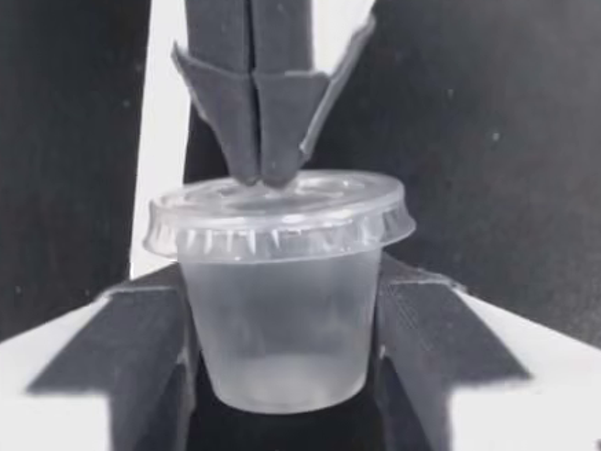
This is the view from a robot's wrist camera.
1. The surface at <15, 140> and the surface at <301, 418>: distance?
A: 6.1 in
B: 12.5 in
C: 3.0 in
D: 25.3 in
C
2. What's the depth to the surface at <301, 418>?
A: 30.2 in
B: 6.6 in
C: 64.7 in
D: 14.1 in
B
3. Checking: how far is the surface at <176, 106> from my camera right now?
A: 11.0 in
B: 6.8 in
B
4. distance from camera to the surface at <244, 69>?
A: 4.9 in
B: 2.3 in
A
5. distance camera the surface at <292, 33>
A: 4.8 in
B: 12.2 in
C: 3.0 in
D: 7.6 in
A
